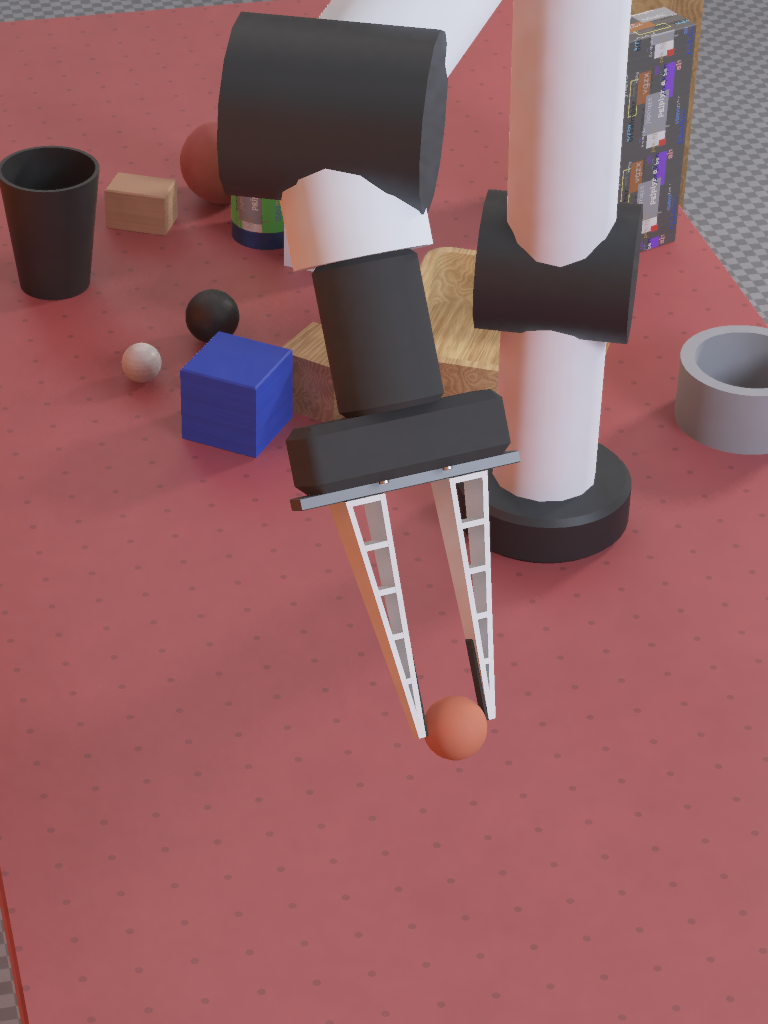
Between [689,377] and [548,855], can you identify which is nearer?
[548,855]

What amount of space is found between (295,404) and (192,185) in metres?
0.31

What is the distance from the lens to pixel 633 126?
1929 mm

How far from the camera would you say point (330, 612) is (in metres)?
1.60

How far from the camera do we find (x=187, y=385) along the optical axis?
1.74 meters

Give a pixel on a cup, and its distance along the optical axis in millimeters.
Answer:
(51,218), 1870 millimeters

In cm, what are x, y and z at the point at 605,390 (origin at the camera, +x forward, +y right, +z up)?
(183.1, 16.0, 8.8)

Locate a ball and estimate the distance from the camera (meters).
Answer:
(141, 362), 1.807 meters

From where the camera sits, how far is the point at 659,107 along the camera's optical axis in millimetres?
1934

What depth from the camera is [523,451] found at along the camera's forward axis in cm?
163.3

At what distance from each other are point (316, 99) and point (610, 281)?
411 mm

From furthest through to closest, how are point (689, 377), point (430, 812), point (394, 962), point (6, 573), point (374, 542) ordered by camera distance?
point (689, 377), point (6, 573), point (430, 812), point (394, 962), point (374, 542)

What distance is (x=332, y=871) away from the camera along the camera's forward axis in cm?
140.8

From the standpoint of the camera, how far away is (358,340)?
3.934ft

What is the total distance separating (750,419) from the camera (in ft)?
5.74

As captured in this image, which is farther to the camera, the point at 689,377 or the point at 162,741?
the point at 689,377

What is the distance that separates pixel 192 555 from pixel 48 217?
0.35 meters

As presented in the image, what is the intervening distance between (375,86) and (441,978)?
47.6 cm

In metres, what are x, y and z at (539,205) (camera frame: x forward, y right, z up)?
(1.517, 0.093, 0.183)
